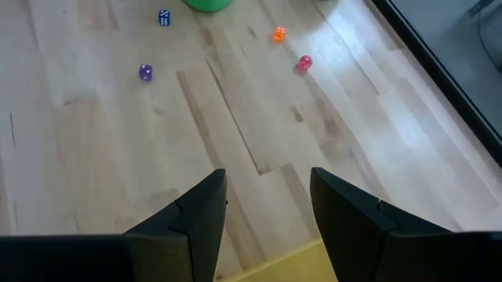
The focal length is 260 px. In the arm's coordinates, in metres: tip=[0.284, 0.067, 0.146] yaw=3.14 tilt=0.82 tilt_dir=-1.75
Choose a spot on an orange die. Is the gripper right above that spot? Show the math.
Orange die: pixel (279, 32)
Spot straight below the gripper: (230, 227)
Gap right in the image ~ 0.061 m
Gap up in the image ~ 0.269 m
Image right, in the arm's axes = (cos(yaw), sin(yaw)) = (cos(3.14), sin(3.14)) = (-1.000, 0.002)
Image up, in the arm's axes = (-sin(yaw), cos(yaw)) = (-0.002, -1.000)
Move = gap right * image right + gap up * image up = 0.061 * (-1.000, 0.002) + 0.269 * (-0.002, -1.000) = (-0.062, -0.269) m
Target = tip + move = (0.284, 0.067) + (-0.062, -0.269) = (0.222, -0.202) m
Length of the move = sqrt((-0.062)**2 + (-0.269)**2) = 0.276 m
Lined up (within 0.02 m)? 0.276 >= 0.02, so no
